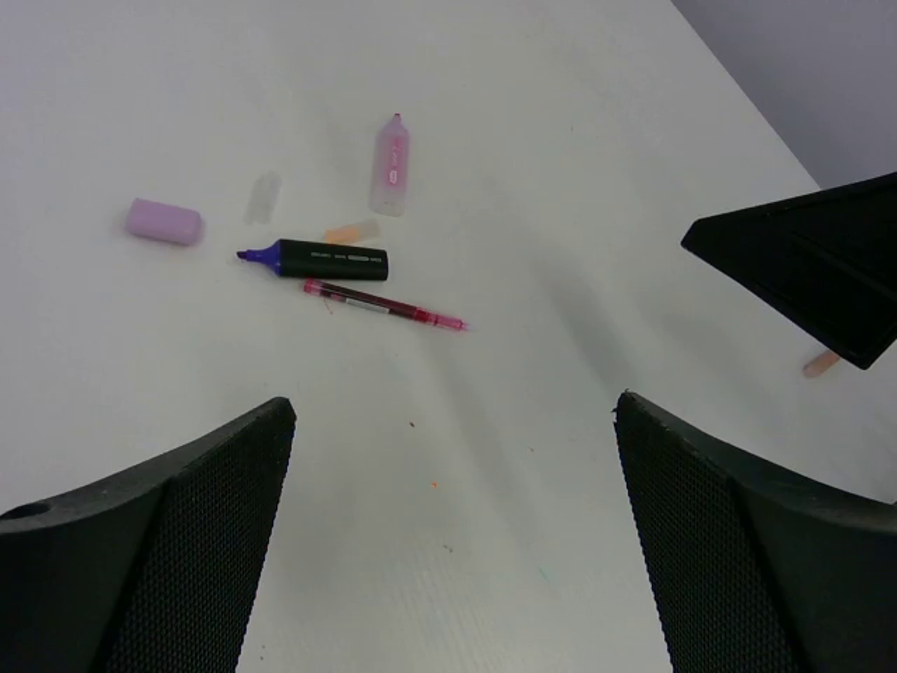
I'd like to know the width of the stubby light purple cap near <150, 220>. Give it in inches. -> 0.9 inches
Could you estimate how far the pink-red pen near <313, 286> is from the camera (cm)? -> 36.6 centimetres
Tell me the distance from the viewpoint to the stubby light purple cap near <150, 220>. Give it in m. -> 0.343 metres
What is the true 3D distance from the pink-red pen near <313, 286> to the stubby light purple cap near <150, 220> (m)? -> 0.108 metres
